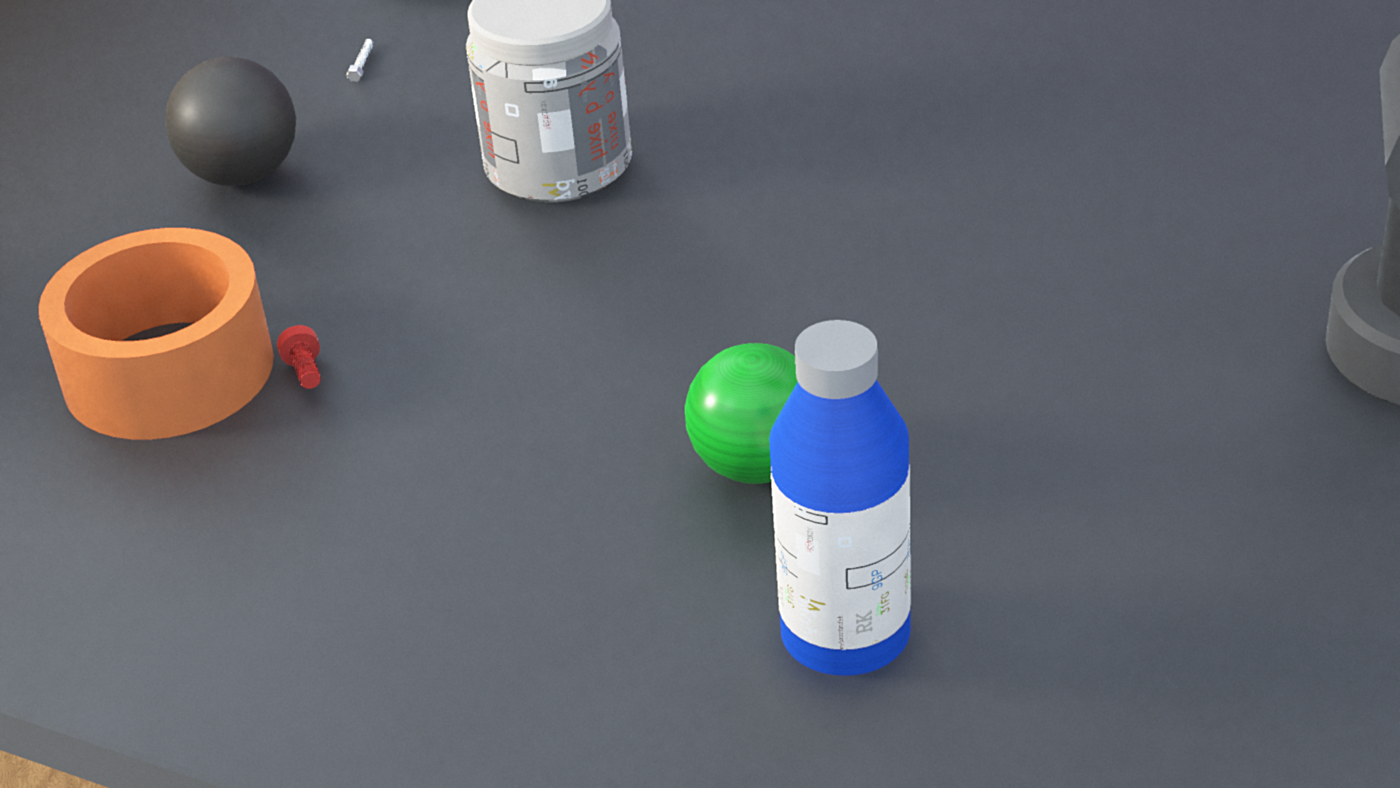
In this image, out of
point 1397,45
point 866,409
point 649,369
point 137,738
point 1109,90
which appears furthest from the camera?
point 1109,90

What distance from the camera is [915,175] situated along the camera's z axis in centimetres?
118.2

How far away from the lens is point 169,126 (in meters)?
1.18

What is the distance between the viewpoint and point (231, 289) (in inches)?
41.81

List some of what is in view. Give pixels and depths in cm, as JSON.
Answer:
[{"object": "ball", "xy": [739, 409], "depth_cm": 96.8}, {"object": "jar", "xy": [549, 96], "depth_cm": 113.7}]

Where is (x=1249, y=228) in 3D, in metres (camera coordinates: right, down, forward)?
(0.268, -0.081, 1.129)

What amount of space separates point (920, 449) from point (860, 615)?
141mm

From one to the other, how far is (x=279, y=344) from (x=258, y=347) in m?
0.01

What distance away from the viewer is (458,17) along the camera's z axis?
133.5 centimetres

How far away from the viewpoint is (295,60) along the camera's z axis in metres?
1.31

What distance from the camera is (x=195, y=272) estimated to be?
1103 millimetres

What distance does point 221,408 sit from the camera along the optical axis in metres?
1.06

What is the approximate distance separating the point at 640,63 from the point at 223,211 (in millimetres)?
247

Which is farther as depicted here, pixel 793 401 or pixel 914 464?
pixel 914 464

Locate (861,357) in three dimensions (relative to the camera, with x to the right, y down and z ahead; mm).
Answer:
(58, -13, 838)

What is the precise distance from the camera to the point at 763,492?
100.3 centimetres

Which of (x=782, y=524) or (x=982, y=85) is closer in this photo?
(x=782, y=524)

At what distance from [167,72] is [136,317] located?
24.3 cm
